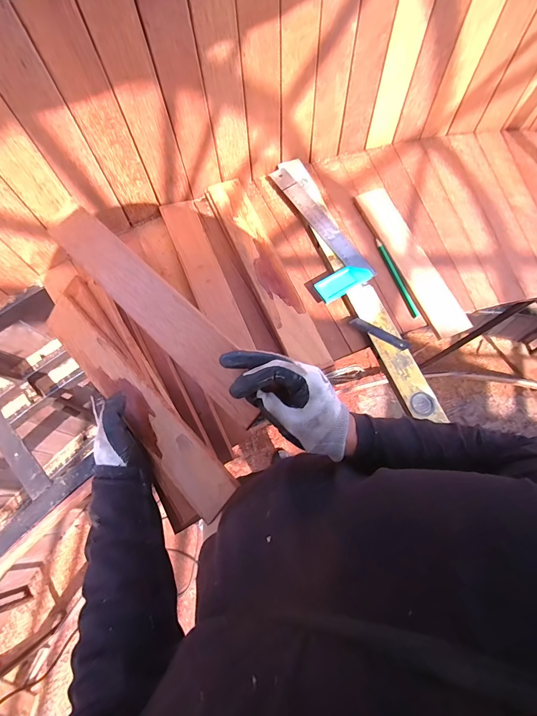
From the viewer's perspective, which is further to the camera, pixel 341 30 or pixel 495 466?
pixel 341 30

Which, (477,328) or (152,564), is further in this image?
(477,328)

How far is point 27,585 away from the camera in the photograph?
1140 mm

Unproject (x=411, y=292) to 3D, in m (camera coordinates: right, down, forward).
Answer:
(0.255, -0.117, 0.600)

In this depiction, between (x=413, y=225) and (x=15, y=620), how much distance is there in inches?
66.63

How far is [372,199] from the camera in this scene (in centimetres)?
66.8

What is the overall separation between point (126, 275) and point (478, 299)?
1.948 ft

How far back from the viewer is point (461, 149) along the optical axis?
2.415 ft

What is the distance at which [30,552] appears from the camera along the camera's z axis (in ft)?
3.84

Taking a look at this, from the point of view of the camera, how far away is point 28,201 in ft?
1.73

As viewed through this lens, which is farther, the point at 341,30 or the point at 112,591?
the point at 341,30

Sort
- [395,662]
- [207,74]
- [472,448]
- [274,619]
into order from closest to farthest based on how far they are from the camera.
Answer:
[395,662], [274,619], [472,448], [207,74]

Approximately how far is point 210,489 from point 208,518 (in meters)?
0.04

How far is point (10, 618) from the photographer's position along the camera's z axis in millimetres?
1134

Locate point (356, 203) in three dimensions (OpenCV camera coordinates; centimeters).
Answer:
(17.6, -30.7, 66.8)

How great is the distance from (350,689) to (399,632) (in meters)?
0.03

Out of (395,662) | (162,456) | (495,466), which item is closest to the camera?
(395,662)

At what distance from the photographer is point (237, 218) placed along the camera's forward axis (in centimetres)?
63.5

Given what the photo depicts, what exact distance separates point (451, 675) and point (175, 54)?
69.5 cm

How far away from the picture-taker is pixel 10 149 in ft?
1.53

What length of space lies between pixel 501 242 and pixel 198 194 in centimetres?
60.7

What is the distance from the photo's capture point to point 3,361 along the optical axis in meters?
0.74

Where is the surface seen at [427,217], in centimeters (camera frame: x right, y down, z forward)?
(31.8, -28.0, 66.9)
